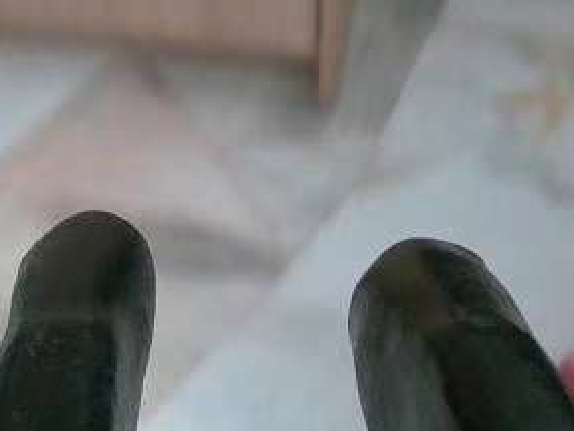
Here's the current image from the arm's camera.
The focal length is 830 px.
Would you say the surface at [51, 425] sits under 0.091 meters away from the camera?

Yes

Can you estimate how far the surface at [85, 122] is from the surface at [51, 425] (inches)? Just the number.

34.0

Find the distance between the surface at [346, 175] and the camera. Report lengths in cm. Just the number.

85.8

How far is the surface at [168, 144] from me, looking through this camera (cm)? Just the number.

87.6

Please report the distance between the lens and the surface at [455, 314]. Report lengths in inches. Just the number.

3.2

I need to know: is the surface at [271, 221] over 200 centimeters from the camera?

No

